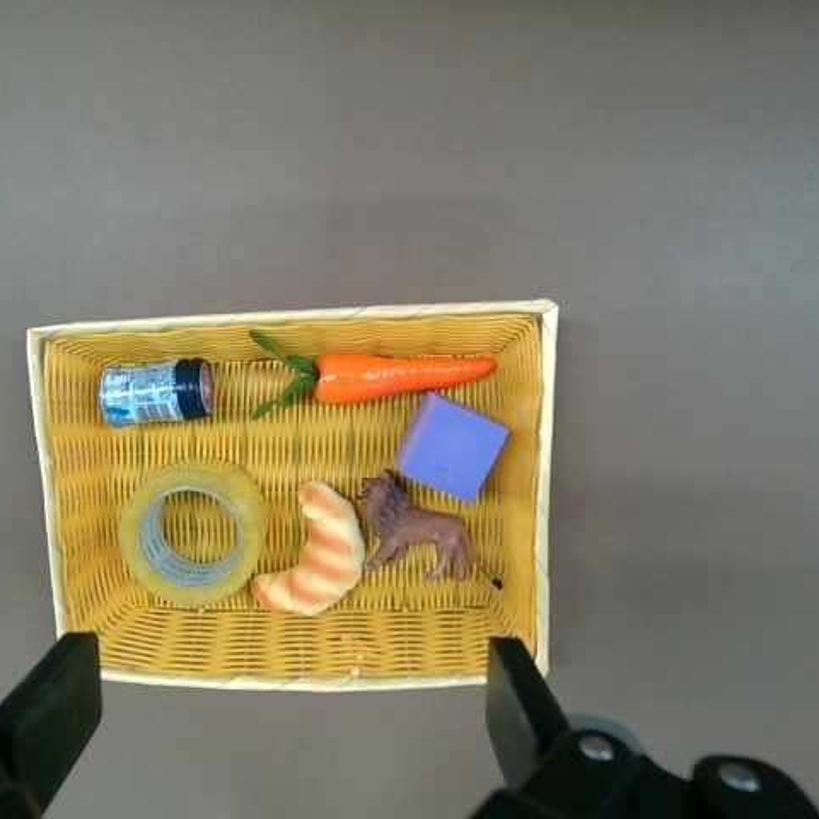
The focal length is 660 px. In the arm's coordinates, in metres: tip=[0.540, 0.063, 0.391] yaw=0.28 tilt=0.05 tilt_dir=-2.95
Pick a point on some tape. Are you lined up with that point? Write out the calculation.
Tape: pixel (193, 534)
Spot straight below the gripper: (349, 432)
Error right in the picture ≈ -0.135 m
Error up in the picture ≈ -0.090 m
Picture right, in the arm's axes = (cos(yaw), sin(yaw)) = (cos(0.28), sin(0.28)) = (0.961, 0.276)
Picture up, in the arm's axes = (-sin(yaw), cos(yaw)) = (-0.276, 0.961)
Move = error right × picture right + error up × picture up = -0.135 × (0.961, 0.276) + (-0.090) × (-0.276, 0.961) = (-0.105, -0.124) m
Target = tip + move = (0.540, 0.063) + (-0.105, -0.124) = (0.435, -0.061) m
Length of the move = √((-0.105)² + (-0.124)²) = 0.162 m
Lined up (within 0.02 m)? 0.162 ≥ 0.02, so no
